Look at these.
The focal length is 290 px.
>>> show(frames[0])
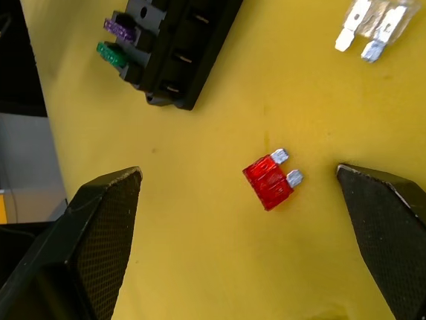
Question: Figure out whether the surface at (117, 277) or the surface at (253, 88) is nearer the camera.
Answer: Of the surface at (253, 88) and the surface at (117, 277), the lower depth value goes to the surface at (117, 277).

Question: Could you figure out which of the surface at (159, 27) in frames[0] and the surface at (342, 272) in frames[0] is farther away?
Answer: As for the surface at (159, 27) in frames[0] and the surface at (342, 272) in frames[0], the farther away is the surface at (159, 27) in frames[0].

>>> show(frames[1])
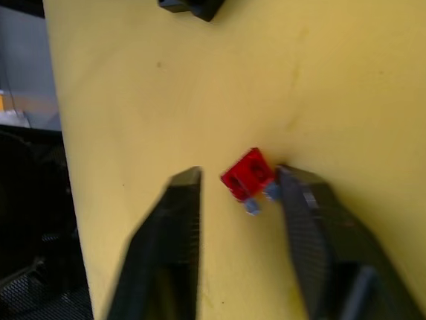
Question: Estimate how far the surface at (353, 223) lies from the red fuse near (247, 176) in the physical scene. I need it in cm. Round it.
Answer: The Euclidean distance from the red fuse near (247, 176) to the surface at (353, 223) measures 4 centimeters.

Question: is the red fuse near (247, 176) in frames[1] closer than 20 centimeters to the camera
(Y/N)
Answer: Y.

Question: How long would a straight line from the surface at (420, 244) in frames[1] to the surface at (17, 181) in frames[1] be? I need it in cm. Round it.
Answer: The distance of the surface at (420, 244) in frames[1] from the surface at (17, 181) in frames[1] is about 31 centimeters.

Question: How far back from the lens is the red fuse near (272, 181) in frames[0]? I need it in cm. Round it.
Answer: The camera is separated from the red fuse near (272, 181) in frames[0] by 11 centimeters.

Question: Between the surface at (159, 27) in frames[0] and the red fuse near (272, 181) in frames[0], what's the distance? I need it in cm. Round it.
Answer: In the real scene, the surface at (159, 27) in frames[0] and the red fuse near (272, 181) in frames[0] are separated by 8 centimeters, point to point.

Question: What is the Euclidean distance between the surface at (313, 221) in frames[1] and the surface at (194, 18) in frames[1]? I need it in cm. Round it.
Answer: Taking depth into account, the surface at (313, 221) in frames[1] and the surface at (194, 18) in frames[1] are 10 centimeters apart.

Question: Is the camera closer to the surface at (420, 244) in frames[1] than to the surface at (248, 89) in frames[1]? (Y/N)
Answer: Y.

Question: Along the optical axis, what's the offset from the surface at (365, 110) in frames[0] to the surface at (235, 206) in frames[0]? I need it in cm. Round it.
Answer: The depth of the surface at (235, 206) in frames[0] minus the depth of the surface at (365, 110) in frames[0] comes out to 3 centimeters.

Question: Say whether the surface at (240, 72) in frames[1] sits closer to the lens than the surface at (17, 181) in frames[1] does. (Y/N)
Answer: Y.

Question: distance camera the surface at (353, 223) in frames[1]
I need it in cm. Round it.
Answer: From the lens, the surface at (353, 223) in frames[1] is about 7 centimeters away.

